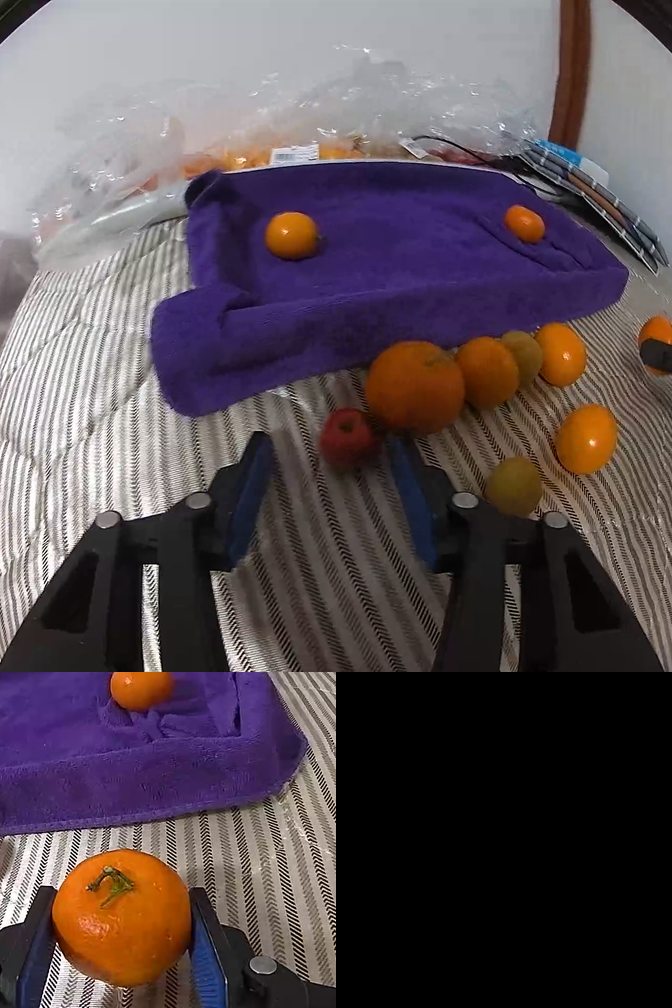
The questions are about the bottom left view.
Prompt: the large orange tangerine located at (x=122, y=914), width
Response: 4.0cm

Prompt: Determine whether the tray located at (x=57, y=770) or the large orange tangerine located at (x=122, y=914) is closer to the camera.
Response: The large orange tangerine

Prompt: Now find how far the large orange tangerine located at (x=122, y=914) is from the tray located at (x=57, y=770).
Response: 8.7cm

